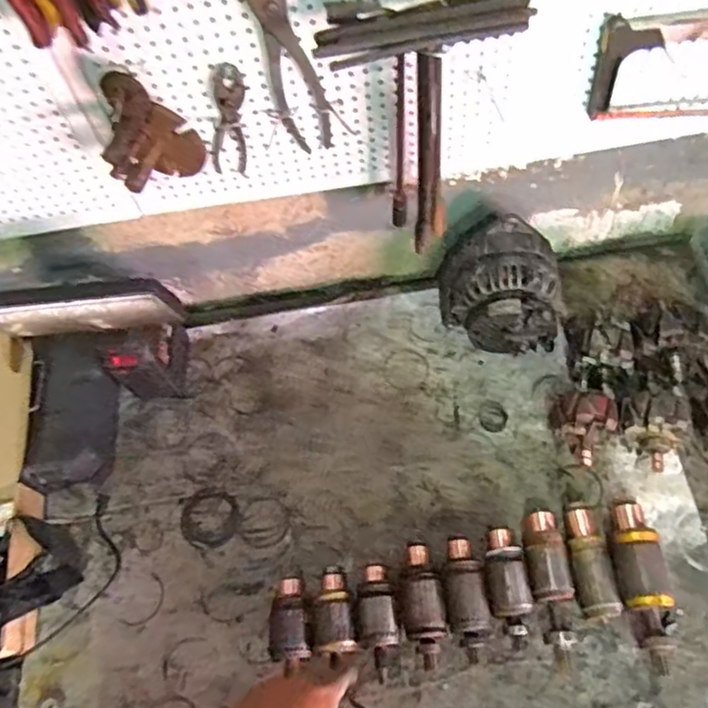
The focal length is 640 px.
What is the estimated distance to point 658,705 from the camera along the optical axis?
2.428 ft

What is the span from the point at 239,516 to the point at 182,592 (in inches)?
4.62

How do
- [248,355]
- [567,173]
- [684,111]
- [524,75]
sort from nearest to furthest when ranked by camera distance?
[524,75]
[684,111]
[567,173]
[248,355]

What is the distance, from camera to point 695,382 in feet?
3.148

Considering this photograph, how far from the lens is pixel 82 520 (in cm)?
92.2

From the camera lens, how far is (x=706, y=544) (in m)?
0.825

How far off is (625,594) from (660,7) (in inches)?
26.17

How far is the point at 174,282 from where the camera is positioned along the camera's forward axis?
1037 millimetres

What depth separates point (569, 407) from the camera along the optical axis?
2.782ft

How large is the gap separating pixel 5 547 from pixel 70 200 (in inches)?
17.25

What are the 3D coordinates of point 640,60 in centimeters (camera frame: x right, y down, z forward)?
(32.2, -32.9, 70.4)

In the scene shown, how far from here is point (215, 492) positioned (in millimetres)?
922

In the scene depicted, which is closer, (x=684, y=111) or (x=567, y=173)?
(x=684, y=111)

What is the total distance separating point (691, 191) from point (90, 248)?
933 millimetres

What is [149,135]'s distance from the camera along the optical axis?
70.2 centimetres

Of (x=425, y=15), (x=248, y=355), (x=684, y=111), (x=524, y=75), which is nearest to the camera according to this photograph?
(x=425, y=15)

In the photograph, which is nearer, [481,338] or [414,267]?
[481,338]

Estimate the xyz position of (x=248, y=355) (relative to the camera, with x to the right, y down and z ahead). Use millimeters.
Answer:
(-165, 3, 1021)

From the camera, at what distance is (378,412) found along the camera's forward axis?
3.100 ft

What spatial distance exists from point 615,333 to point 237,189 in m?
0.548

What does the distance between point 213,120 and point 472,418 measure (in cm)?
53.0

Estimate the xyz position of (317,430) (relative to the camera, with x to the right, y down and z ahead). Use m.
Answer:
(-0.052, 0.111, 0.939)

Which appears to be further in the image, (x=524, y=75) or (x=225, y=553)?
(x=225, y=553)
